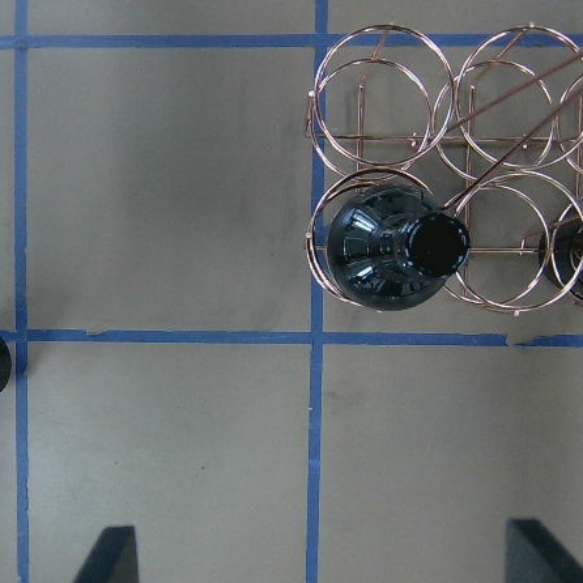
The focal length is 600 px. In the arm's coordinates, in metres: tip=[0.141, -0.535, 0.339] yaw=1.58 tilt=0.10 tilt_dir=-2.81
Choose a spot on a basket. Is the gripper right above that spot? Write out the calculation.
Basket: pixel (362, 139)
Where the gripper would land: (302, 386)
Error right in the picture ≈ 0.052 m
Error up in the picture ≈ 0.200 m
Picture right, in the arm's axes = (cos(yaw), sin(yaw)) = (cos(1.58), sin(1.58)) = (-0.009, 1.000)
Picture up, in the arm's axes = (-sin(yaw), cos(yaw)) = (-1.000, -0.009)
Move = error right * picture right + error up * picture up = 0.052 * (-0.009, 1.000) + 0.200 * (-1.000, -0.009) = (-0.200, 0.050) m
Target = tip + move = (0.141, -0.535) + (-0.200, 0.050) = (-0.059, -0.485) m
Length of the move = sqrt((-0.200)^2 + 0.050^2) = 0.206 m
Lined up (within 0.02 m)? 0.206 >= 0.02, so no
